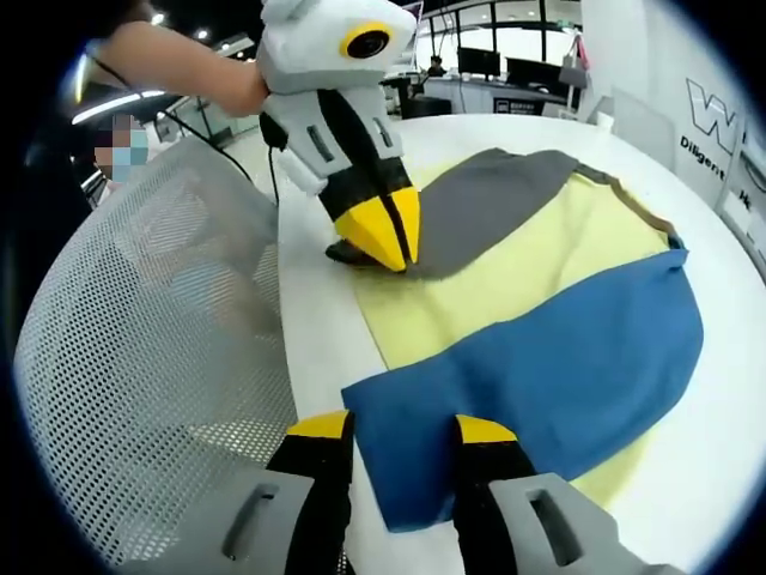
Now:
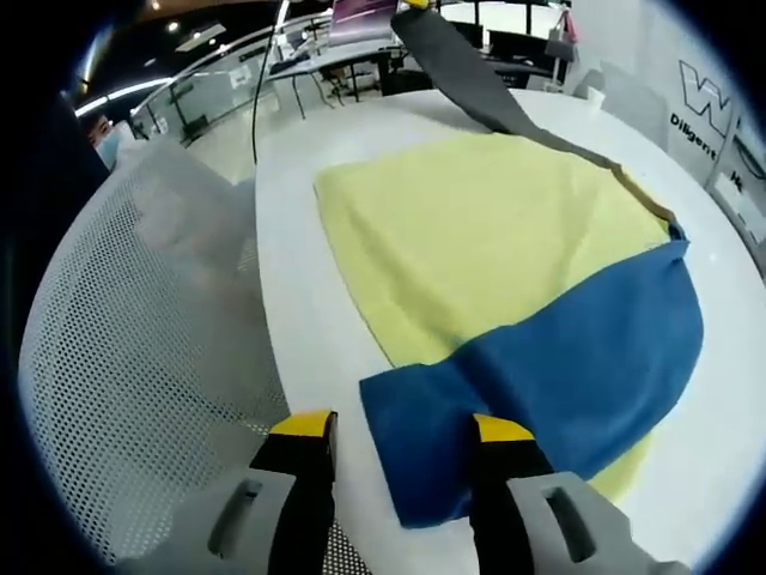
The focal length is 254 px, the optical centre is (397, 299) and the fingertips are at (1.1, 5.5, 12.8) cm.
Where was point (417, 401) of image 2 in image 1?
[404, 402]
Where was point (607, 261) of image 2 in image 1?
[602, 267]
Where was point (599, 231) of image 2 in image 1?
[595, 240]
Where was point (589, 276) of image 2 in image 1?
[583, 279]
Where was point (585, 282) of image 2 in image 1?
[579, 284]
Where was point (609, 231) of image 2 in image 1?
[606, 240]
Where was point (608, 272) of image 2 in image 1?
[602, 276]
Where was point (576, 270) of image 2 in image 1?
[570, 274]
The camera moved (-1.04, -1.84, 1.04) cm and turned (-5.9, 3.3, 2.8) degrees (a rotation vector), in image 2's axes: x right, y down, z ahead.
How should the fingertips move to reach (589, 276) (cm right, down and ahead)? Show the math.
In image 1: (583, 279)
Lens distortion: noticeable, but triangulation still works here
Without the rotation = (583, 279) rotated by (5.9, -3.3, -2.8) degrees = (562, 245)
Disparity in y = 245 - 276 = -31 px
Pixels from centre = 245 - 299 = -54 px
Depth = (focal length * move down - pixels from centre * move ahead) / disparity = (254 * (-1.84) - (-54) * 1.04) / (-31) = (-467.36 - (-56.16)) / (-31) = -411.2 / (-31) = 13.3 cm
Right of the camera: about 12.8 cm
Down from the camera: about -1.6 cm
Offset = (right, down, depth) - fingertips = (12.8, -1.6, 13.3) - (1.1, 5.5, 12.8) = (11.7, -7.1, 0.5) cm
Between the fingers? no
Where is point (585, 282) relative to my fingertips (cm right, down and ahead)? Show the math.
In image 1: (579, 284)
Lens distortion: noticeable, but triangulation still works here
Without the rotation = (579, 284) rotated by (5.9, -3.3, -2.8) degrees = (558, 250)
Disparity in y = 250 - 282 = -32 px
Pixels from centre = 250 - 299 = -49 px
Depth = (focal length * move down - pixels from centre * move ahead) / disparity = (254 * (-1.84) - (-49) * 1.04) / (-32) = (-467.36 - (-50.96)) / (-32) = -416.4 / (-32) = 13.0 cm
Right of the camera: about 12.1 cm
Down from the camera: about -1.1 cm
Offset = (right, down, depth) - fingertips = (12.1, -1.1, 13.0) - (1.1, 5.5, 12.8) = (11.0, -6.6, 0.2) cm
Between the fingers? no
